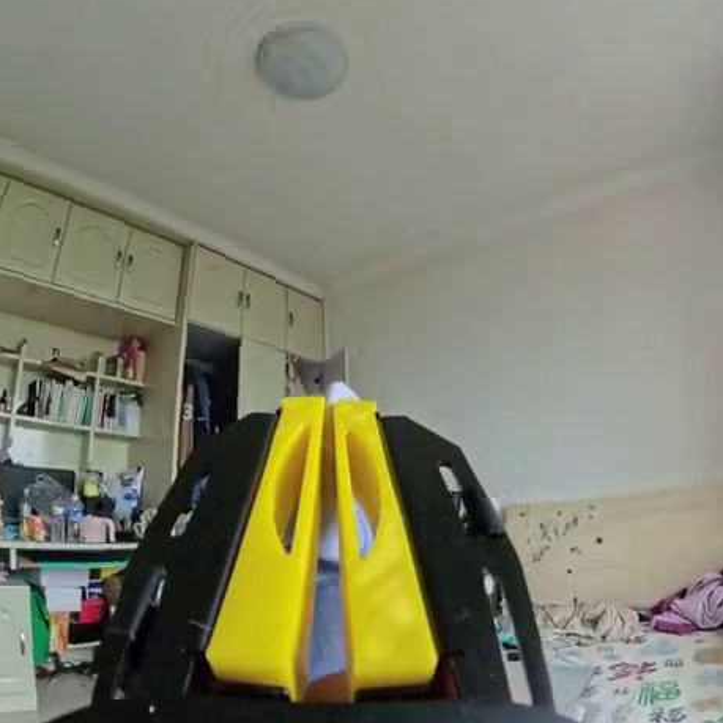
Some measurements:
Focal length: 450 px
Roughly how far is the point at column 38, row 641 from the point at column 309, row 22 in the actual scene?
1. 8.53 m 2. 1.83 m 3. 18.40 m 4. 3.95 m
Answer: 4. 3.95 m
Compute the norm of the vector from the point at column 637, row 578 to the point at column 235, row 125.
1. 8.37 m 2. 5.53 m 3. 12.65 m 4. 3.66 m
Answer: 4. 3.66 m
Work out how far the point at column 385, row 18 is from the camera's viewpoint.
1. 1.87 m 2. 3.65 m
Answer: 1. 1.87 m
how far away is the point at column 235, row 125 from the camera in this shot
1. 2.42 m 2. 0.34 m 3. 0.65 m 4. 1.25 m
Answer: 1. 2.42 m
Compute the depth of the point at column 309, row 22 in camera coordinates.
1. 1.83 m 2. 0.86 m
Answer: 1. 1.83 m
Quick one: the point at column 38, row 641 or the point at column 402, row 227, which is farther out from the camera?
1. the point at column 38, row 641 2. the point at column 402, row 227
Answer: 2. the point at column 402, row 227
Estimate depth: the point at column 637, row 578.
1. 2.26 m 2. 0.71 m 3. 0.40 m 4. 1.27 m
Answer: 1. 2.26 m
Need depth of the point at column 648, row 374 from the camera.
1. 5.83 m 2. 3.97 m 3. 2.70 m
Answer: 3. 2.70 m
